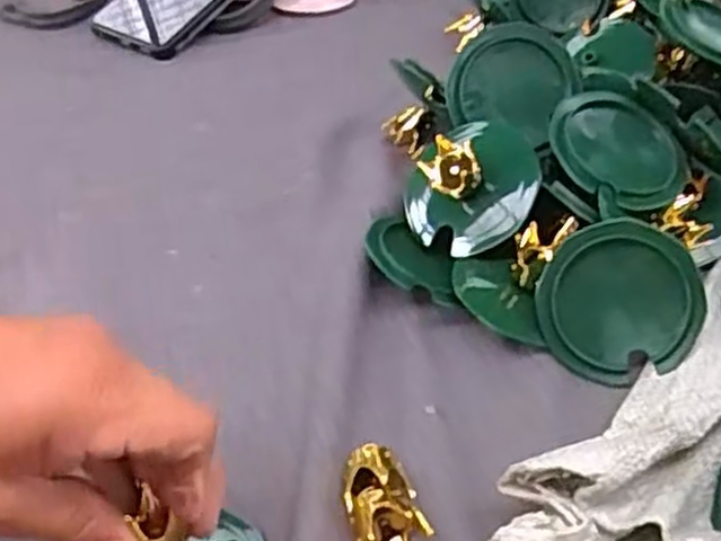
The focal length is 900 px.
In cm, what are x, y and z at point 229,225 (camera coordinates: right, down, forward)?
(-7.2, -2.5, 50.5)

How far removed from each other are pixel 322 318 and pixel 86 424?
182 millimetres

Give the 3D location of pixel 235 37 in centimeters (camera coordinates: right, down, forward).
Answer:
(-9.3, -17.4, 68.4)

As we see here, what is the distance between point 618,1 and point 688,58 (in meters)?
0.113

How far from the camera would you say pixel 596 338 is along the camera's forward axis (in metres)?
0.414

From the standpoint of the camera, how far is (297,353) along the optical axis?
1.394 ft

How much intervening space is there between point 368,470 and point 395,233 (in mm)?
153

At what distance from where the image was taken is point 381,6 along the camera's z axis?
726 millimetres

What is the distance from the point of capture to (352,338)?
43.3cm

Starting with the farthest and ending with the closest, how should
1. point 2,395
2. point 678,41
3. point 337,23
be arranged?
point 337,23 > point 678,41 > point 2,395

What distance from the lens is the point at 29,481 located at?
0.926 feet

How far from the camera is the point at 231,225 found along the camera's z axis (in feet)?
1.657

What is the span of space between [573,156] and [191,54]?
0.325 m

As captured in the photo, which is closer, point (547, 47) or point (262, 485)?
point (262, 485)

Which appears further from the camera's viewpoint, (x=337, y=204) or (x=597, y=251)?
(x=337, y=204)

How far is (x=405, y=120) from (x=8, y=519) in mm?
339

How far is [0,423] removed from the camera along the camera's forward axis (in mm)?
267

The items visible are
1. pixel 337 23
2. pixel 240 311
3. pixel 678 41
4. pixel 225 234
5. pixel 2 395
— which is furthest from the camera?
pixel 337 23

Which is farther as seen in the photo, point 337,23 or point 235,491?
point 337,23

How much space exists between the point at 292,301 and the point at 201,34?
30.6 centimetres

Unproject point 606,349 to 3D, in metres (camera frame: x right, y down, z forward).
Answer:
(0.114, 0.037, 0.413)

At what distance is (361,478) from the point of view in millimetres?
351

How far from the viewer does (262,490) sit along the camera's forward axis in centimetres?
36.3
